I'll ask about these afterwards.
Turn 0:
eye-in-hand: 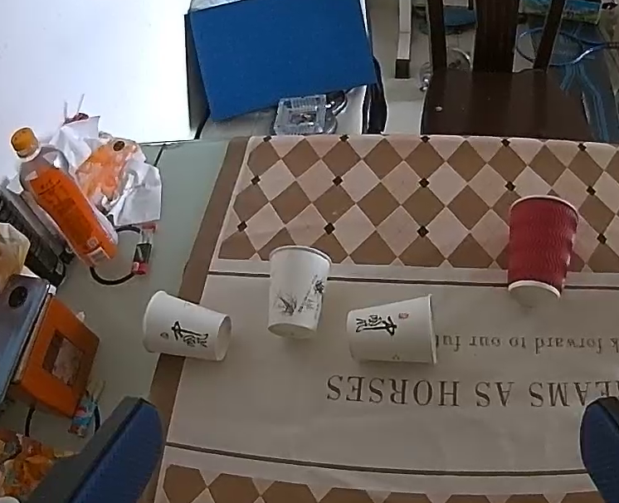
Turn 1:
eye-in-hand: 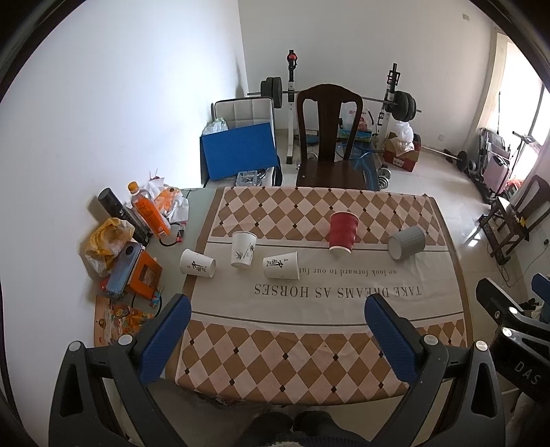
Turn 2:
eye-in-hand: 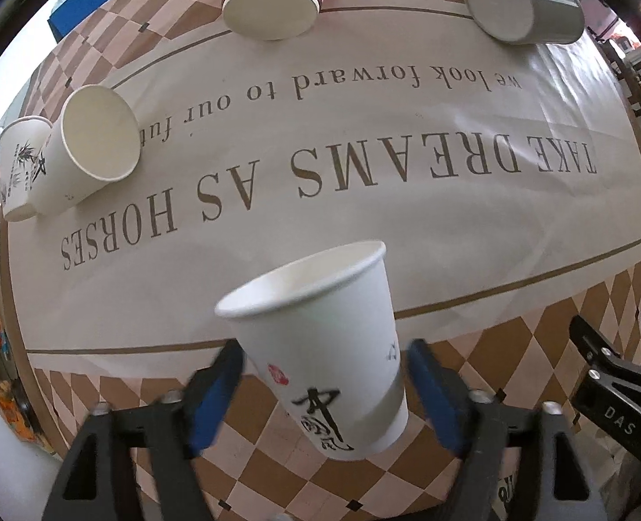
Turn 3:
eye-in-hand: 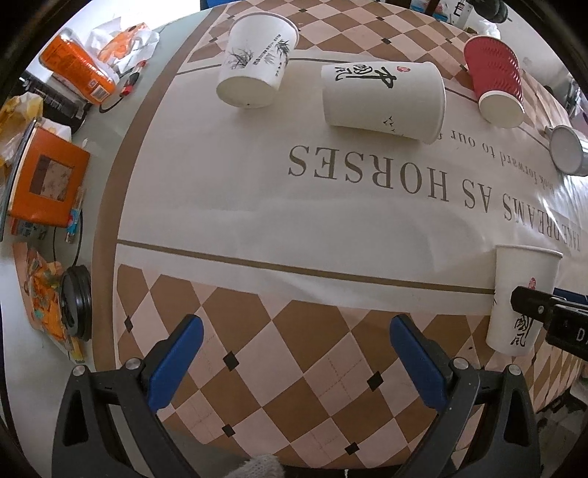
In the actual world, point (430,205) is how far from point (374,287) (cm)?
8.4 cm.
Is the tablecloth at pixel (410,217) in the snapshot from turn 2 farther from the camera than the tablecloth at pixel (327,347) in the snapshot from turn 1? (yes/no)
No.
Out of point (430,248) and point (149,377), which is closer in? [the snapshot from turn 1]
Point (149,377).
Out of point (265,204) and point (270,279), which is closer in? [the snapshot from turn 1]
Point (270,279).
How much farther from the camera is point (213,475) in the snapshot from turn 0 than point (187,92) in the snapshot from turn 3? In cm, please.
31.2 cm.
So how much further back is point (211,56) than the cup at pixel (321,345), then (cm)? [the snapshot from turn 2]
6.4 cm.
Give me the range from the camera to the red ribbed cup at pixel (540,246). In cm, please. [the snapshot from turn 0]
52.3 cm.
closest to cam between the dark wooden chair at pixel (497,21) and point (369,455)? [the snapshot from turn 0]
Point (369,455).
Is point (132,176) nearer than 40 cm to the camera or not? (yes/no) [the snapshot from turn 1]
No.
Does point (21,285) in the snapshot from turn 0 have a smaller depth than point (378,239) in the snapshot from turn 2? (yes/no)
No.
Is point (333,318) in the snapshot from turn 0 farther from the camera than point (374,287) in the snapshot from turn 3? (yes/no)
Yes.
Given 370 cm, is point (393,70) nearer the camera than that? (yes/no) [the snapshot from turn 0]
Yes.
